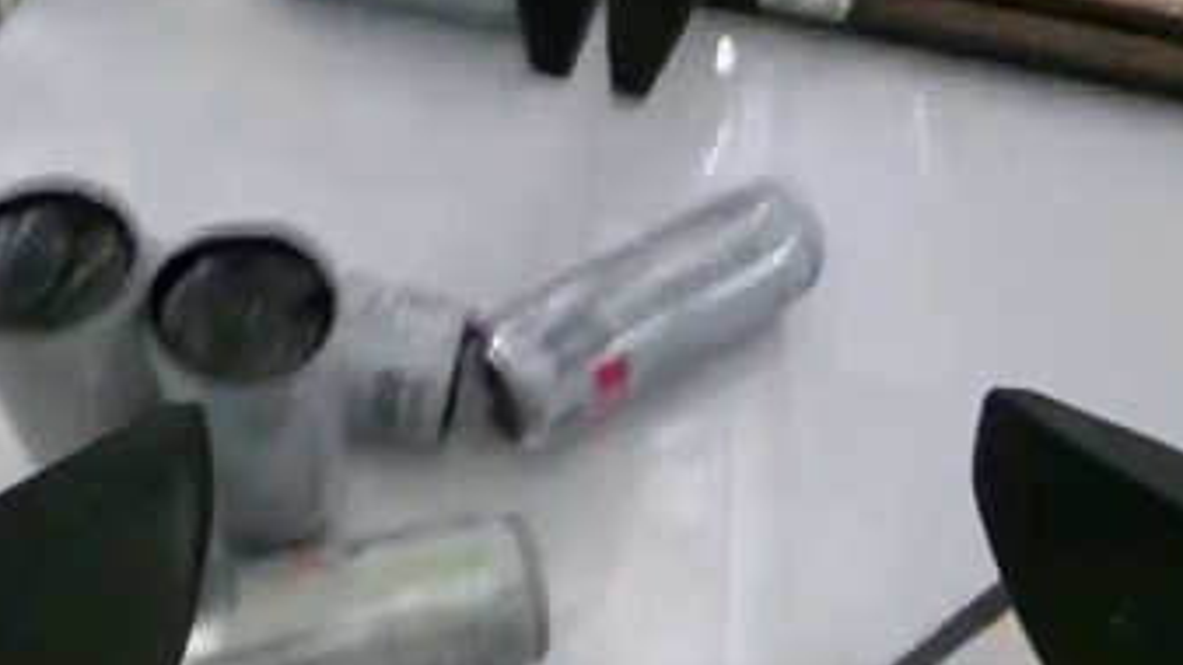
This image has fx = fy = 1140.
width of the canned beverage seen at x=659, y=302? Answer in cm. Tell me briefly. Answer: Best guess: 5.7 centimetres.
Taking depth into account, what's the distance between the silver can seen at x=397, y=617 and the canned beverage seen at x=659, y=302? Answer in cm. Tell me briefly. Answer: Close to 16.8 centimetres.
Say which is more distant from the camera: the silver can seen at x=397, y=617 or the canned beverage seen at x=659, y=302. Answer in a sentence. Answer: The canned beverage sits farther back.
